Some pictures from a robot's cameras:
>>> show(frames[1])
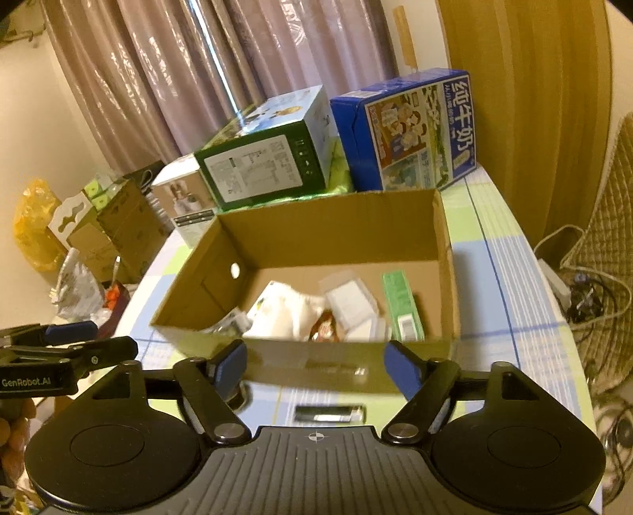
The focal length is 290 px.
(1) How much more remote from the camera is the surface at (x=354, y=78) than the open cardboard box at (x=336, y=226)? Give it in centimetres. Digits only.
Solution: 77.8
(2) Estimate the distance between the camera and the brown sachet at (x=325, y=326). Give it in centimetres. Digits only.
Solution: 38.6
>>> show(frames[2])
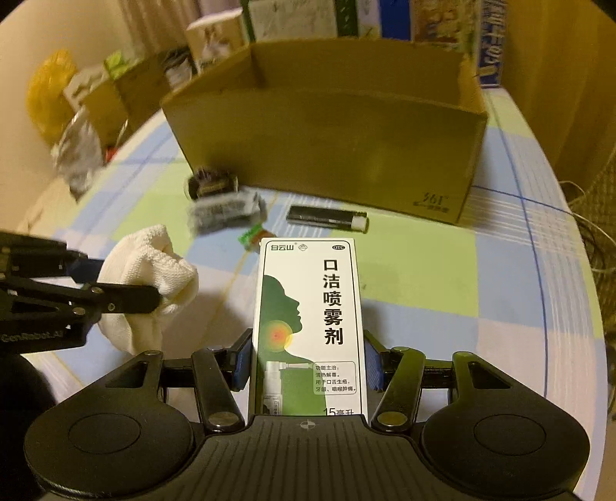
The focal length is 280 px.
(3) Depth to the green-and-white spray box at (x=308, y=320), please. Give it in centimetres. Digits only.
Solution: 13.0
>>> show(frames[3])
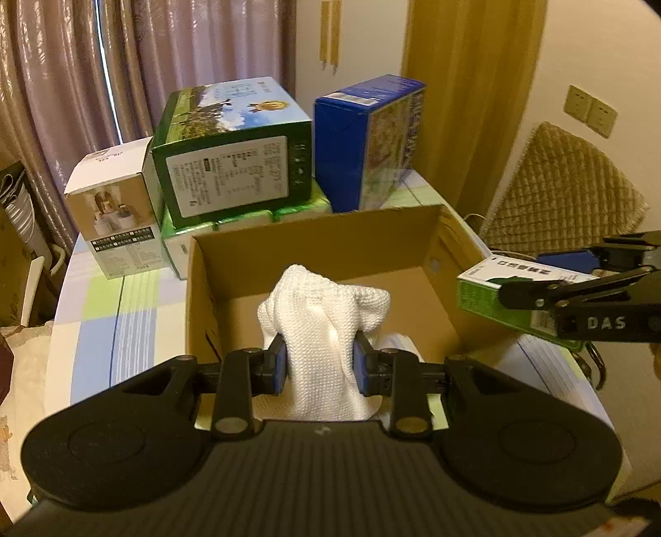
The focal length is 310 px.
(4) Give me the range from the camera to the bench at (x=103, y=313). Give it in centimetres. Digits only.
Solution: 39.7
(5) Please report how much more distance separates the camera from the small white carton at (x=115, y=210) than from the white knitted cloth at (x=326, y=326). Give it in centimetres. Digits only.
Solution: 22.3
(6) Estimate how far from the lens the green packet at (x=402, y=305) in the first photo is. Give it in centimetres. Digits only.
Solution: 32.7
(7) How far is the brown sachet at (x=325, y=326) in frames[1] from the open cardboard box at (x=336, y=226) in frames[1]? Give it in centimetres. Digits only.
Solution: 14.2
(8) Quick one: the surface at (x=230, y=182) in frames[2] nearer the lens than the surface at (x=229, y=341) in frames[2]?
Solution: No
